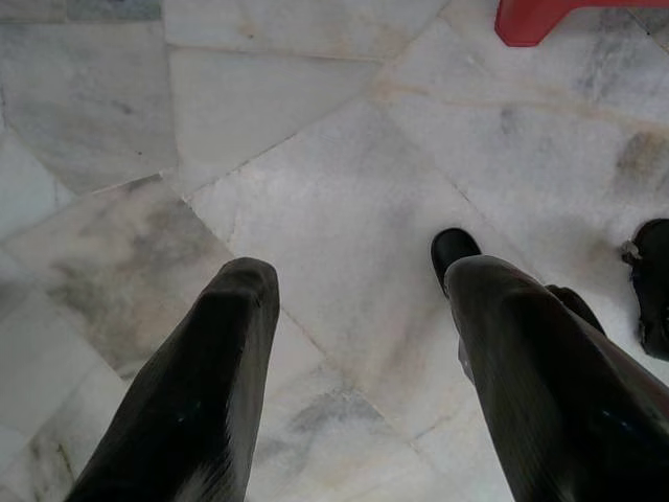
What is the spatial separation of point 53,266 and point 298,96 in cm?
52.2

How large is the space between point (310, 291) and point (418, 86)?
0.354 m

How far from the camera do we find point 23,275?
758 mm

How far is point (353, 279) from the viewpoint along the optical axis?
672 millimetres

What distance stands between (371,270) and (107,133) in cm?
49.3

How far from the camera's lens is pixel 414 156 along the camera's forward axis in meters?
0.643

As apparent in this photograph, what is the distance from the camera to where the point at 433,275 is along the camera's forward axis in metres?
0.658

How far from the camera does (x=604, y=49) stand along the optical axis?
602 millimetres

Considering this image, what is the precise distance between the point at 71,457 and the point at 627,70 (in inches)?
44.47

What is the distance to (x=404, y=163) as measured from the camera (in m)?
0.646

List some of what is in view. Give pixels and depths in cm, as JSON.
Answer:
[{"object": "white marble floor", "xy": [313, 135], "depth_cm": 65.7}]

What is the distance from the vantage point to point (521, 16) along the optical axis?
548mm

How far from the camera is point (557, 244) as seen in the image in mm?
634

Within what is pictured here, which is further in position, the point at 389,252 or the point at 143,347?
the point at 143,347

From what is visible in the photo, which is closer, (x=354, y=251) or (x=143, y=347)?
(x=354, y=251)

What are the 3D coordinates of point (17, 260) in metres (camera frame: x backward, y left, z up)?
(-0.756, 0.578, -0.015)

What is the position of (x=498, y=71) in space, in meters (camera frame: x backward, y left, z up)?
(-0.618, -0.232, 0.265)
